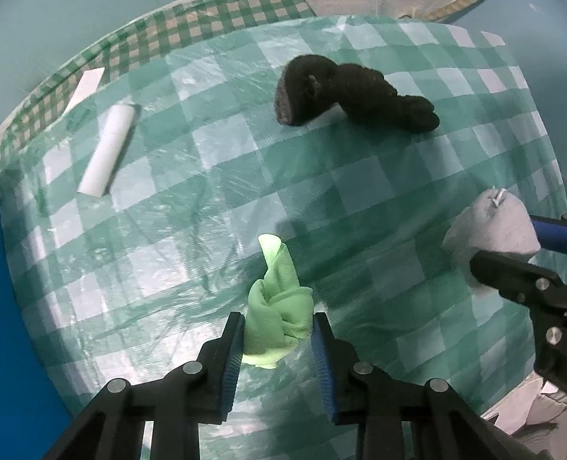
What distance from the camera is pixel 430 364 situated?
0.482ft

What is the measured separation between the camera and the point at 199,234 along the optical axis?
150mm

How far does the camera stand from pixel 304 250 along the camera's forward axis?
0.151m

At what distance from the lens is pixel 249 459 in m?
0.137

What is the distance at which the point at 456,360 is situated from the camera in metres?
0.147

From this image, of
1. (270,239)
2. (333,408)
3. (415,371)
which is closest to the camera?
(333,408)

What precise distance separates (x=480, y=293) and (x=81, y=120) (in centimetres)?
31.5

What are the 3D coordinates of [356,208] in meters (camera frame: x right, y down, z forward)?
(0.045, -0.014, 0.154)

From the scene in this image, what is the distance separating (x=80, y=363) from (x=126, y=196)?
143mm

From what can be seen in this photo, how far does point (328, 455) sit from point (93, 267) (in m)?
0.228

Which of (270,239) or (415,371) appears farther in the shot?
(415,371)

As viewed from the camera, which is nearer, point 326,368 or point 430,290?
point 326,368

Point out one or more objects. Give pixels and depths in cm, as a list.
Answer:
- crumpled light green cloth (277, 310): 10.9 cm
- counter (361, 188): 15.5 cm
- white roll (110, 155): 14.3 cm
- flat white strip (84, 86): 49.2 cm

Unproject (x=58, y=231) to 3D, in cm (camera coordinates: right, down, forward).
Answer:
(-17.7, -0.3, 14.6)

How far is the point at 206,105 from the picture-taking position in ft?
0.513

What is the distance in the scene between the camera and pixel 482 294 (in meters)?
0.115

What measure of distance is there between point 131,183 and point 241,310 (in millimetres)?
112

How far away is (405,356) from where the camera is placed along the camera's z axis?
14.7cm
